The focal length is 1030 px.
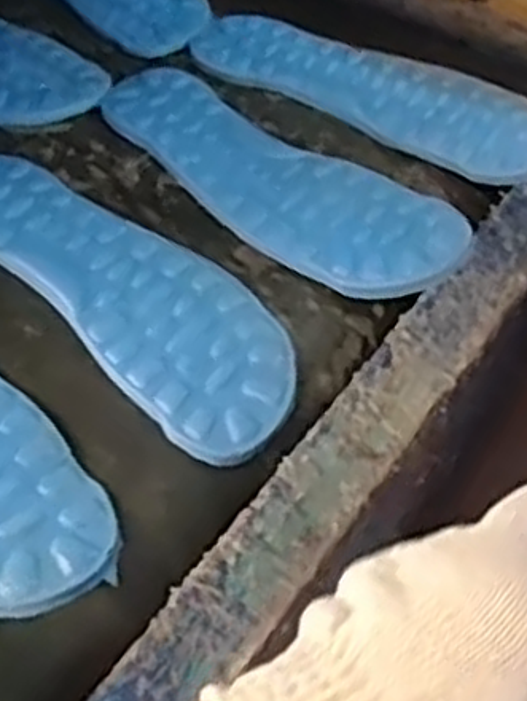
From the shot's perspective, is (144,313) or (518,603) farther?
(144,313)

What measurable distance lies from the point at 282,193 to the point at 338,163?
0.139 feet

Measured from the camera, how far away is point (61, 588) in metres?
0.458

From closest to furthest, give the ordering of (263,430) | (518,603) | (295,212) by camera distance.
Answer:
1. (518,603)
2. (263,430)
3. (295,212)

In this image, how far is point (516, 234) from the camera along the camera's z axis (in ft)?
1.853

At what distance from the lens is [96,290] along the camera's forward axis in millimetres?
561

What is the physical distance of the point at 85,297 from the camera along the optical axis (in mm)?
559

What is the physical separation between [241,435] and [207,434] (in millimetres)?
16

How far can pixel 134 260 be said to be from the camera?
0.573 meters

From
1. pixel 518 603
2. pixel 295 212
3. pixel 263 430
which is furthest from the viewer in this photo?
pixel 295 212

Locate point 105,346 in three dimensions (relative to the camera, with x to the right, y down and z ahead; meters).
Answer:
(-0.079, -0.003, 0.536)

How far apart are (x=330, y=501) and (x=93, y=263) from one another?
19.6 centimetres

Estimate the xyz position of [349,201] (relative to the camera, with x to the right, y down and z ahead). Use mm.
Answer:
(49, -85, 582)

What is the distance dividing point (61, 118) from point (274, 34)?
15.4 cm

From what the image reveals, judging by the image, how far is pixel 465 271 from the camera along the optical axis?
1.792ft

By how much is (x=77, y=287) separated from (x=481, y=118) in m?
0.260

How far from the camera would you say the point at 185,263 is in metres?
0.568

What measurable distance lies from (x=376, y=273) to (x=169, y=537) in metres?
0.174

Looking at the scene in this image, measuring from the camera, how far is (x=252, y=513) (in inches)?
18.48

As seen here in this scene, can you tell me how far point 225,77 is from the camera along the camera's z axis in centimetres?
68.1

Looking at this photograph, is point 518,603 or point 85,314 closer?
point 518,603

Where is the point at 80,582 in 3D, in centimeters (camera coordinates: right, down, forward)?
(-7.5, 9.5, 45.9)

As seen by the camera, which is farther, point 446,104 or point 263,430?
point 446,104
